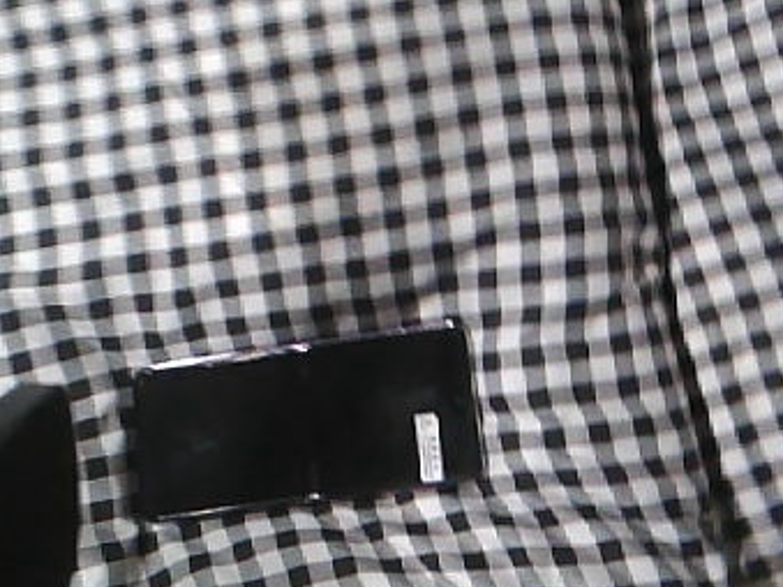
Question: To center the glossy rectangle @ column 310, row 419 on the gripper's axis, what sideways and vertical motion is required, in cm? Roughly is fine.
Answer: left: 9; down: 23

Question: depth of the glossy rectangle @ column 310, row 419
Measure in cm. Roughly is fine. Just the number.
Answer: 55

